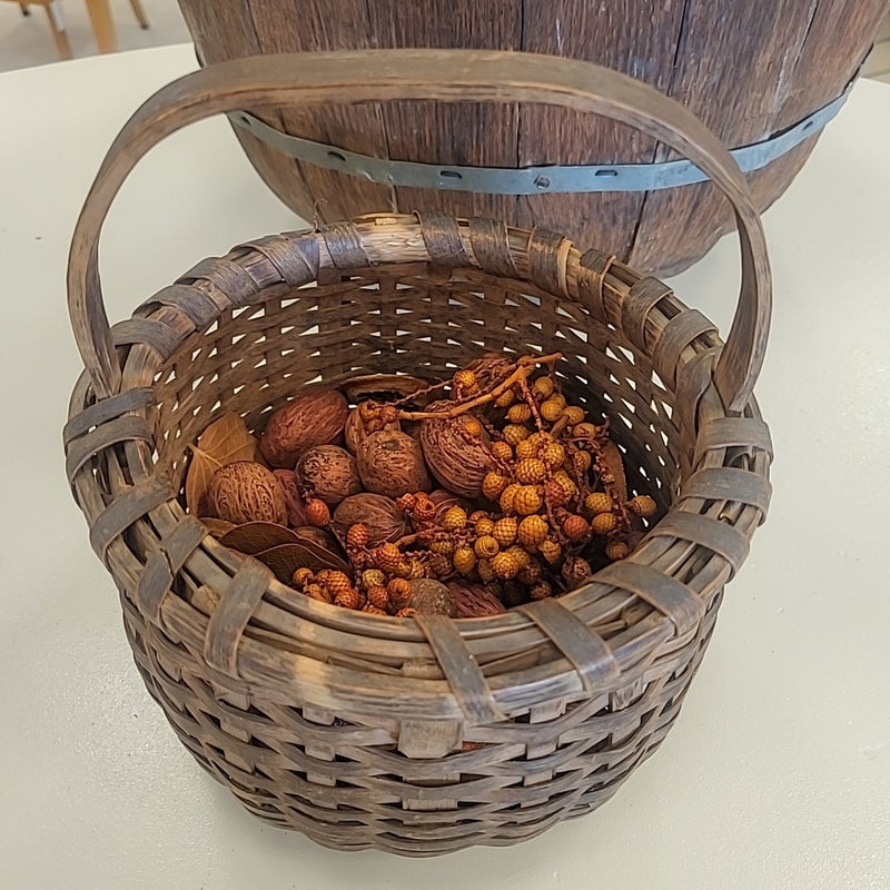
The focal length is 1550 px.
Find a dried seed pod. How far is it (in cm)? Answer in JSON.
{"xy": [303, 426], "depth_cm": 66.4}
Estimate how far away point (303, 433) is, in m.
0.665
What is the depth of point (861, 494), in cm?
72.2
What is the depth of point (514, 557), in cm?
60.6
